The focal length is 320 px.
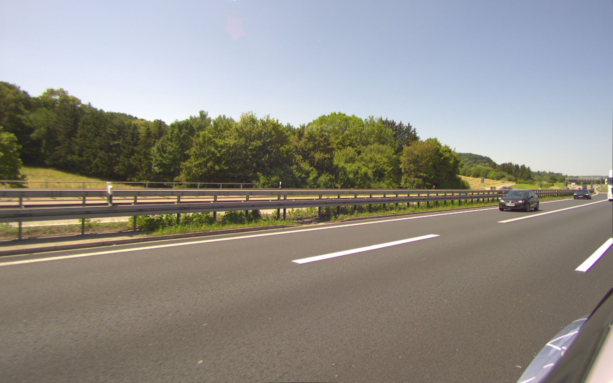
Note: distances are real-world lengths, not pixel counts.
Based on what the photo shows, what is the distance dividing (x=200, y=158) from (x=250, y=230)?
83.8 ft

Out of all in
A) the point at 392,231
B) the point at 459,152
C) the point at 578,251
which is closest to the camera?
the point at 578,251

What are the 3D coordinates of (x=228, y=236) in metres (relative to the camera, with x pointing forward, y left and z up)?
(9.78, 2.29, -1.46)

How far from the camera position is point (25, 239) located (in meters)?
8.08

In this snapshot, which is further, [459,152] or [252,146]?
[459,152]

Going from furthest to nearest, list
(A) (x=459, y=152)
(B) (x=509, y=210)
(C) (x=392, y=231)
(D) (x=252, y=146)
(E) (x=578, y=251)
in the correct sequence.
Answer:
(A) (x=459, y=152) → (D) (x=252, y=146) → (B) (x=509, y=210) → (C) (x=392, y=231) → (E) (x=578, y=251)

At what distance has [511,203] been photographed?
2102 cm

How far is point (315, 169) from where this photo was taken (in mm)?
39504

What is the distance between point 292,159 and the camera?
3905 centimetres

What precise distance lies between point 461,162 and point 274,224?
200 ft

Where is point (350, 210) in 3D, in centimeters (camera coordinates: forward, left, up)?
(1649, -251, -115)

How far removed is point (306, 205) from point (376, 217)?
4367 mm

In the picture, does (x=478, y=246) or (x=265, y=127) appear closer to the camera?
(x=478, y=246)

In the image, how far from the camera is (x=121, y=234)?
9.32m

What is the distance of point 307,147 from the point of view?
132ft

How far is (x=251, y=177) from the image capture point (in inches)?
1352

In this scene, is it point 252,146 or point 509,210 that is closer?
point 509,210

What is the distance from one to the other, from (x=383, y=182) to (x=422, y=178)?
41.3 feet

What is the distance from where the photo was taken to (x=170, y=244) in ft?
27.7

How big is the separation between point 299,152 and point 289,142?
9.66 feet

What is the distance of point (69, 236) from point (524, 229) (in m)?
14.7

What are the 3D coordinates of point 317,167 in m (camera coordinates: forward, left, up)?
(40.28, -1.87, 2.46)

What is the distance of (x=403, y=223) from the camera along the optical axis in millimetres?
13614
